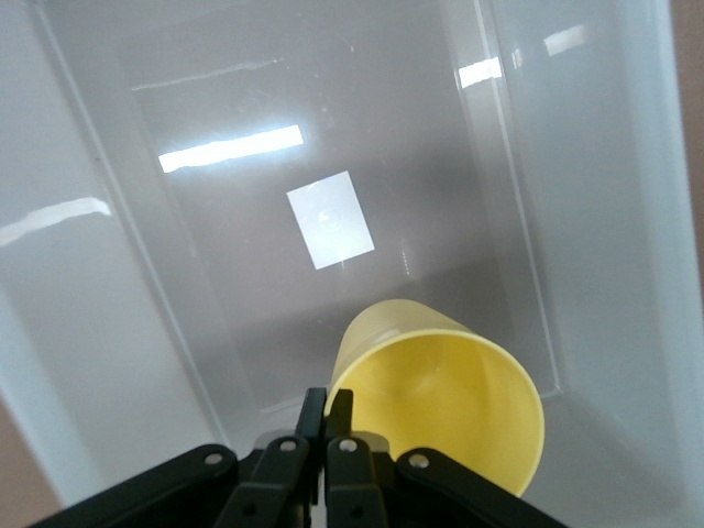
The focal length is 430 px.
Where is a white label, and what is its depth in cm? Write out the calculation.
Position in the image: (330, 220)
Edge pixels: (316, 181), (346, 259)
Size in pixels = √((346 - 316)² + (259 - 181)²) = 84 px
Actual size ≈ 4.6 cm
Distance = focal length · actual size / size in pixels = 430 · 4.6 / 84 = 23.5 cm
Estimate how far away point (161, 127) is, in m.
0.220
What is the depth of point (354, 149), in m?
0.226
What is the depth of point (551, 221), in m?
0.227
